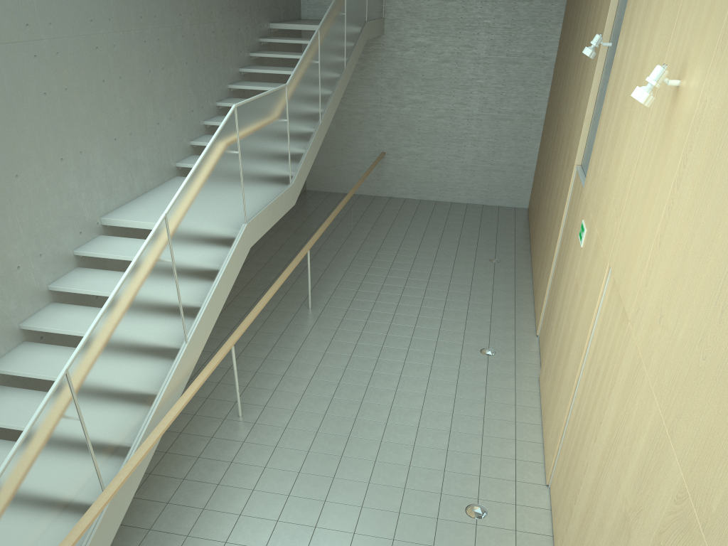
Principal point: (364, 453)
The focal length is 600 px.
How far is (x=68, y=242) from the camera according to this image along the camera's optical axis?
225 inches

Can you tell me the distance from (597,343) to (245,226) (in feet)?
11.5

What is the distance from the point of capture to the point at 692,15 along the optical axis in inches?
121

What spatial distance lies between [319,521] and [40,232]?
140 inches

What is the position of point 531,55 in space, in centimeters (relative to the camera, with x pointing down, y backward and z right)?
(-714, -1084, 301)

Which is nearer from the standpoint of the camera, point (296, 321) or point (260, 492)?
point (260, 492)

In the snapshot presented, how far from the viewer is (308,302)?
8213mm

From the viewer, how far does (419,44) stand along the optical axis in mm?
11065

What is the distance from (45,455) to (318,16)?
1116cm

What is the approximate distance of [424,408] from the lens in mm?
6377

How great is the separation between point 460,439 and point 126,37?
529cm

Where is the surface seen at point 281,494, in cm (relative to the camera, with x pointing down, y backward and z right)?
(35, -524, -71)

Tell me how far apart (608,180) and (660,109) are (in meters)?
1.22

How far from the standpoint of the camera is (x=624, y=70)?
180 inches

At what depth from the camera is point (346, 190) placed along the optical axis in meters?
12.9

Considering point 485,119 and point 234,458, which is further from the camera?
point 485,119

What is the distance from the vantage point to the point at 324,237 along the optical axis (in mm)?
10621

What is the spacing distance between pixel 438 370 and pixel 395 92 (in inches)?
296

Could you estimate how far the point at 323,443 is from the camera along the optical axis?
19.2 feet

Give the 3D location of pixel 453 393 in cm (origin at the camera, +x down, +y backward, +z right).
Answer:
(-66, -663, 99)

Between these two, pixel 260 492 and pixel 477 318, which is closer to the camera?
pixel 260 492

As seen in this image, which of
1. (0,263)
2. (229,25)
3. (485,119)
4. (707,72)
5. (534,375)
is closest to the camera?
(707,72)

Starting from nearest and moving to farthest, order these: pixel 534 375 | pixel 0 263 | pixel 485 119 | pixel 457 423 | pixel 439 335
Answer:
1. pixel 0 263
2. pixel 457 423
3. pixel 534 375
4. pixel 439 335
5. pixel 485 119
